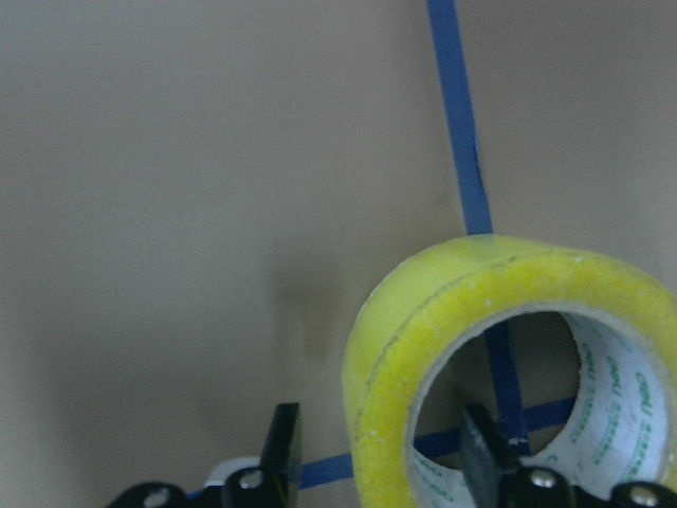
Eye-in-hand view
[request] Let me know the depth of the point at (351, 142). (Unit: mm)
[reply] 174mm
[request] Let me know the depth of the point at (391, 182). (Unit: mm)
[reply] 177mm
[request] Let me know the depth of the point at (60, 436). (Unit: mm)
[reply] 180mm
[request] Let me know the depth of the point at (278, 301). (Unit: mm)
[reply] 180mm
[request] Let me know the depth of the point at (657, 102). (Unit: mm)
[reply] 180mm
